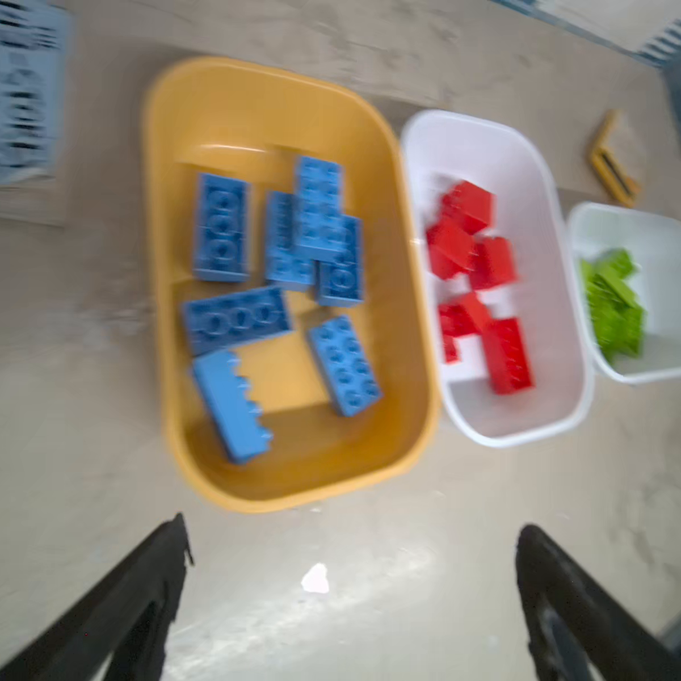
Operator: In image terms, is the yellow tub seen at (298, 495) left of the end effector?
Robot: Yes
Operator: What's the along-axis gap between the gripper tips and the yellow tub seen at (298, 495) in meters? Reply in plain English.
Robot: About 0.082 metres.
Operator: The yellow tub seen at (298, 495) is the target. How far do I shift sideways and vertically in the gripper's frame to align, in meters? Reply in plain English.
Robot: The gripper should go 0.026 metres to the left and 0.076 metres down.
